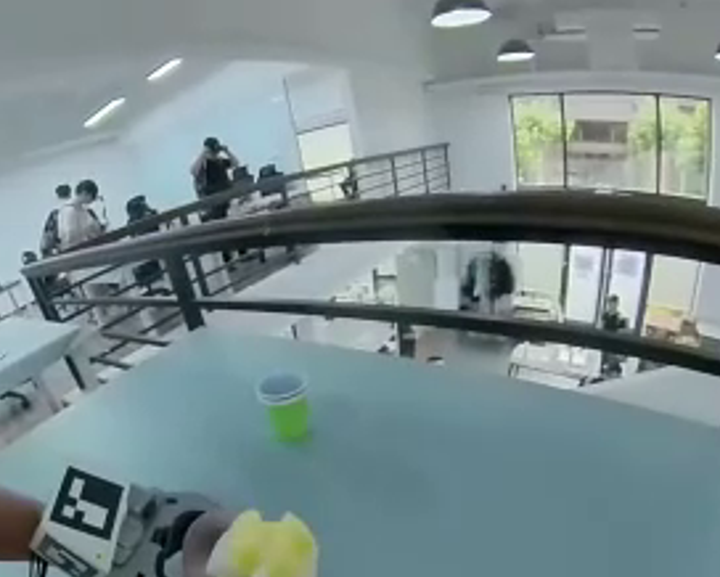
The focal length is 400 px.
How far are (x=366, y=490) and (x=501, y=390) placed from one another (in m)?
0.292

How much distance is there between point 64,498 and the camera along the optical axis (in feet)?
0.690

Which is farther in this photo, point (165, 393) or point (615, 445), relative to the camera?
point (165, 393)

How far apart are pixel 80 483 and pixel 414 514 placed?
0.350 metres

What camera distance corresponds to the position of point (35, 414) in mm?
2148

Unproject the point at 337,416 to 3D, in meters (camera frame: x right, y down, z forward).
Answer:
(-0.029, 0.191, 0.585)

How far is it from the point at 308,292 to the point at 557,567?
376.0cm

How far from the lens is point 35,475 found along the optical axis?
1.556 feet

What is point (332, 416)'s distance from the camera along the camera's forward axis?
58.5 cm

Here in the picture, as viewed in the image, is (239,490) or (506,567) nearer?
(506,567)

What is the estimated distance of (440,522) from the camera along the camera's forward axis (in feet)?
1.291

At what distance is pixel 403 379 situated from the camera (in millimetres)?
672

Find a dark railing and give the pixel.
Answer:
[676,226]

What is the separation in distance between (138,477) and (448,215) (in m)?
0.668

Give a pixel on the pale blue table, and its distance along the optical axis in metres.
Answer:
(538,509), 0.404 metres

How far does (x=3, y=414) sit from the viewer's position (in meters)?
2.197

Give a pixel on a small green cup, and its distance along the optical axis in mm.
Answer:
(284,411), 509 mm

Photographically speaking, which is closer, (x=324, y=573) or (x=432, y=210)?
(x=324, y=573)

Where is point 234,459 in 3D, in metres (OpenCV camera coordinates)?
(-0.172, 0.237, 0.505)

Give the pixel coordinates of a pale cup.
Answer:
[194, 543]

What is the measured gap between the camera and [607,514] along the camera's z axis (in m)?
0.387
